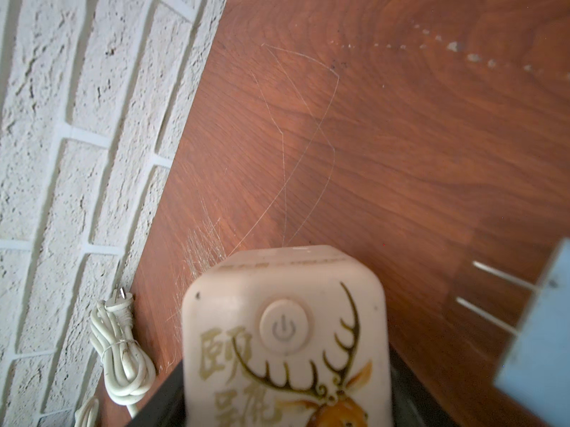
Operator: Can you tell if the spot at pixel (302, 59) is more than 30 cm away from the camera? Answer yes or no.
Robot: No.
